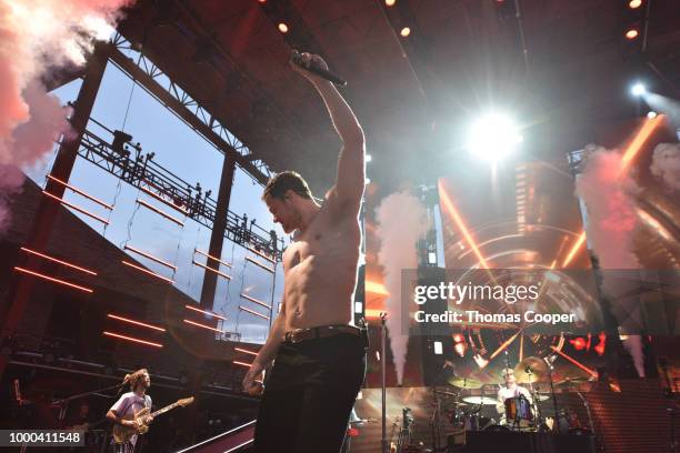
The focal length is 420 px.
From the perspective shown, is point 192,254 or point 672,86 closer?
point 672,86

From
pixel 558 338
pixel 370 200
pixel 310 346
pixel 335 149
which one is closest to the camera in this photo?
pixel 310 346

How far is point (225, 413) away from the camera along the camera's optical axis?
1333 centimetres

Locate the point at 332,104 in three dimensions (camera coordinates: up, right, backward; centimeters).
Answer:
(47, -3, -161)

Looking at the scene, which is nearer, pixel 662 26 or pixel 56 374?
pixel 662 26

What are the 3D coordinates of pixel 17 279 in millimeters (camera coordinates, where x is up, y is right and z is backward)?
(-874, -5347, -6945)

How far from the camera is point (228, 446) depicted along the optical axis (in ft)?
6.79

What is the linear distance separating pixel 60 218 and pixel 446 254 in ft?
30.6

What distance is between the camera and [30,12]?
15.8 feet

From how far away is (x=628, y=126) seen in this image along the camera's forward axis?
27.5ft

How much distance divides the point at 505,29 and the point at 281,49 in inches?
166

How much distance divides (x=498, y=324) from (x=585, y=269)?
186cm

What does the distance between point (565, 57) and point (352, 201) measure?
8.36 meters

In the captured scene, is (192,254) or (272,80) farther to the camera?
(192,254)

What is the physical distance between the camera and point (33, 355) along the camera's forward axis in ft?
26.8

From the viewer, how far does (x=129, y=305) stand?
12.2 metres

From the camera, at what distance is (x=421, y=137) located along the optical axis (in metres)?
9.45

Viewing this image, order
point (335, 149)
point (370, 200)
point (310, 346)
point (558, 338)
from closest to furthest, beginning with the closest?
point (310, 346) → point (558, 338) → point (370, 200) → point (335, 149)

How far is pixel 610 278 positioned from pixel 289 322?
7.95m

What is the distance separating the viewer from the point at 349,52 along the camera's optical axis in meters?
8.31

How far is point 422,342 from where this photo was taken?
7.81 meters

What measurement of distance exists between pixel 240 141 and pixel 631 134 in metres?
9.13

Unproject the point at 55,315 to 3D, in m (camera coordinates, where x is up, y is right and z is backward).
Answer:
(-2.31, -7.36, -10.83)
